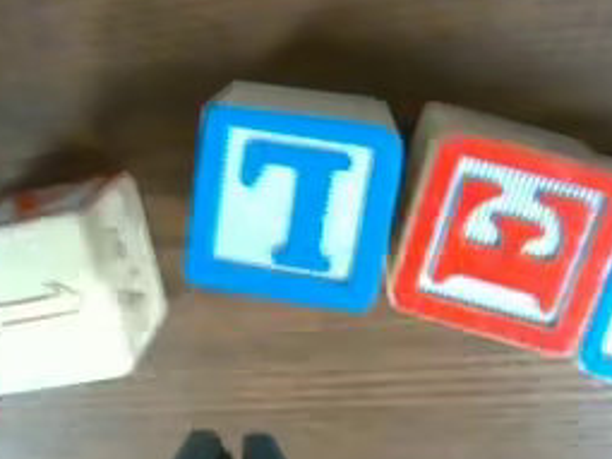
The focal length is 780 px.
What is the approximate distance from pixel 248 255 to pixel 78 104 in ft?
0.175

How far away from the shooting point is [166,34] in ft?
0.484

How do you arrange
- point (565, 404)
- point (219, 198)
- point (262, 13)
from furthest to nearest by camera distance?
point (565, 404)
point (262, 13)
point (219, 198)

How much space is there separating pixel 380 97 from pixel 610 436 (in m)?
0.084

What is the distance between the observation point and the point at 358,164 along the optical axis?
0.120 meters

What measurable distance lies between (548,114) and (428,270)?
0.143ft

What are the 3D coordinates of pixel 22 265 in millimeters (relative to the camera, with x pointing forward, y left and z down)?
(130, 49, 6)

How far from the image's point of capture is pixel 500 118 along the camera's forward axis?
147mm

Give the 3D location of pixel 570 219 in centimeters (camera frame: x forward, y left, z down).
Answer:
(12.3, -4.0, -0.2)

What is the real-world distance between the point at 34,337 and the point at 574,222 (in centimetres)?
9.1

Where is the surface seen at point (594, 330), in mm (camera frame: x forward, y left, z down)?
(128, -44, 15)

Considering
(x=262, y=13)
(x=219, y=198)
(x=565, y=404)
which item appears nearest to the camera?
(x=219, y=198)

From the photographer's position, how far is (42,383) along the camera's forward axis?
0.136m

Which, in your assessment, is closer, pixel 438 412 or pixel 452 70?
pixel 452 70

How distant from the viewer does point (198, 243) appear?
126 millimetres

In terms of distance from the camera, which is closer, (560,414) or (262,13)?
(262,13)

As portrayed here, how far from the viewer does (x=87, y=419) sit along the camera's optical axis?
0.568 ft

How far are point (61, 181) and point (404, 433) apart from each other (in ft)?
0.293

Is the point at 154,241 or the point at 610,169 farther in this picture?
the point at 154,241

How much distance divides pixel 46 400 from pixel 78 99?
6.9cm

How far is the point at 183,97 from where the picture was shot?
0.495 feet

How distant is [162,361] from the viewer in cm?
16.8

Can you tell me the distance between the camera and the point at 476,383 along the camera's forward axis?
165mm
